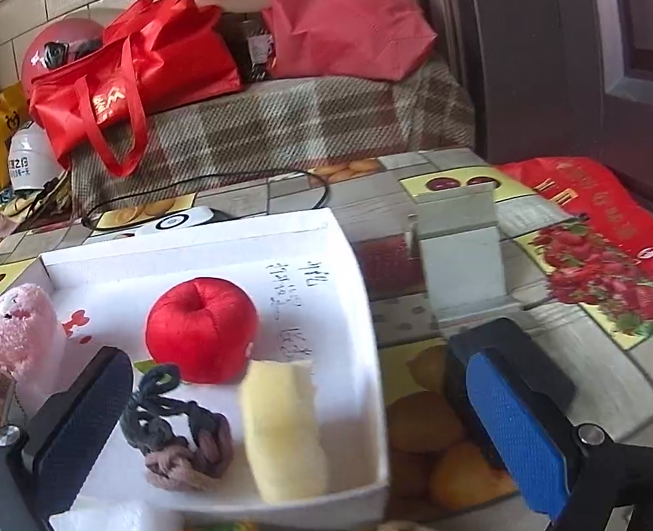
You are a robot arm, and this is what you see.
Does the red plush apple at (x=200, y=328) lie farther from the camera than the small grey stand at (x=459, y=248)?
no
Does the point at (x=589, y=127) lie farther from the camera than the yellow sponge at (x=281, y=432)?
yes
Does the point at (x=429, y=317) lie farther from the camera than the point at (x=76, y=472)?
yes
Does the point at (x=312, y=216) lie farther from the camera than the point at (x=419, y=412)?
yes
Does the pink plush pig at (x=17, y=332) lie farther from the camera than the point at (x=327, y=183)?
no
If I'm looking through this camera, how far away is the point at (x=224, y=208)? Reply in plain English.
Depth: 18.6 inches.
